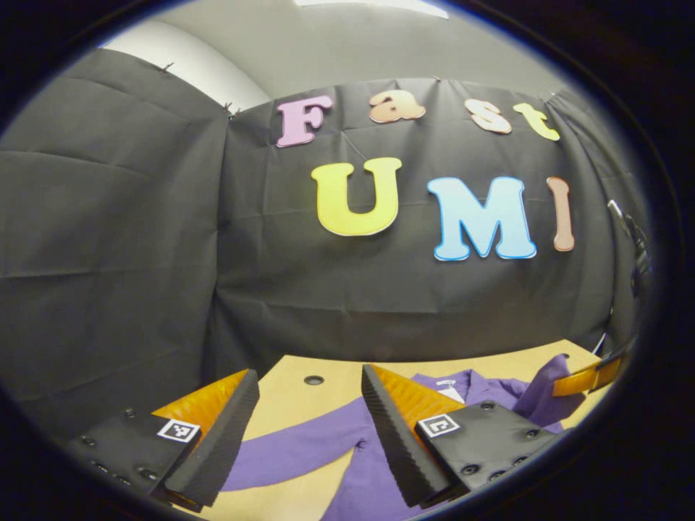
### Find the depth of the point at (386,175). Tell me briefly.
87.4 cm, roughly.

### how far the point at (286,388) from the table at (292,391)
Answer in a sentence.
It comes to 2.4 cm.

### How far is the table at (292,391) from me, looking through this camera? Tell me briefly.
53.6 cm from the camera.

